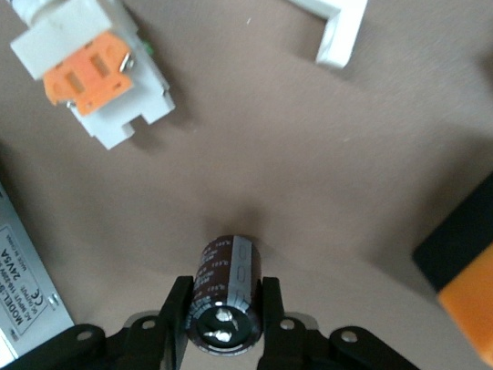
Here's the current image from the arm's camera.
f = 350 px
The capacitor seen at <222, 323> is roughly 1.0 inches across.
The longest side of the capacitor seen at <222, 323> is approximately 2.0 inches.
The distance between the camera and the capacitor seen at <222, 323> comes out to 5.2 inches.
